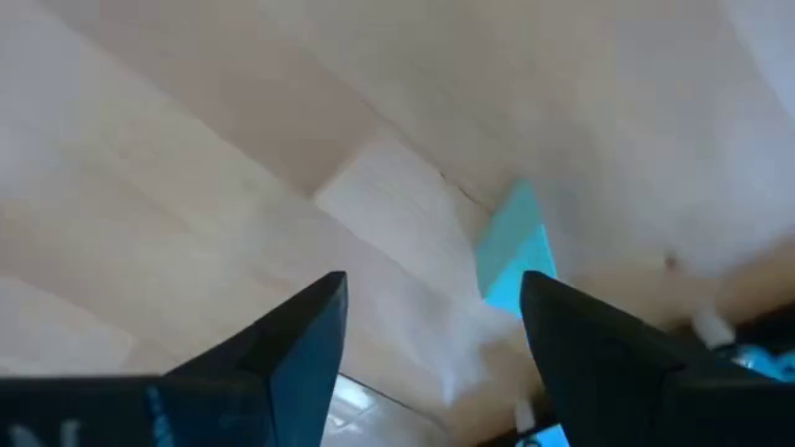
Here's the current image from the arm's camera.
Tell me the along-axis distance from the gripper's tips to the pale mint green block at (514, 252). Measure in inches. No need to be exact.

2 in

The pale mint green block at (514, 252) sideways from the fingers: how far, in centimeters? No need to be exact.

right: 4 cm

